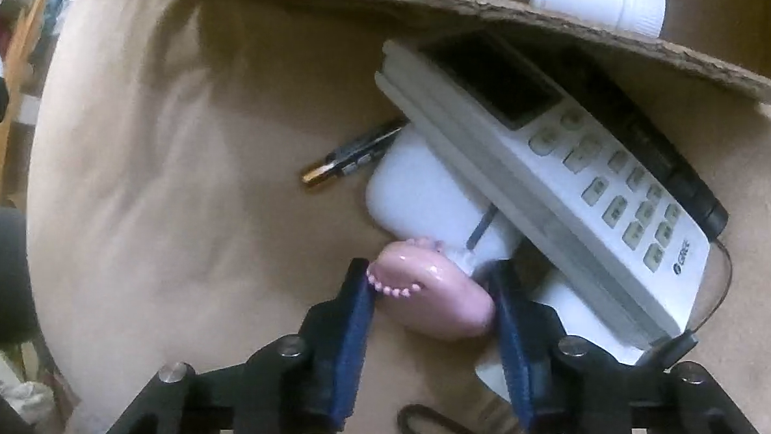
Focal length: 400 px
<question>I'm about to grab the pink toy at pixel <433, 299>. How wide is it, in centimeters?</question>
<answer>Probably around 3.3 cm.</answer>
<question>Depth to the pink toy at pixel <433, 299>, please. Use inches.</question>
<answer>3.8 in.</answer>
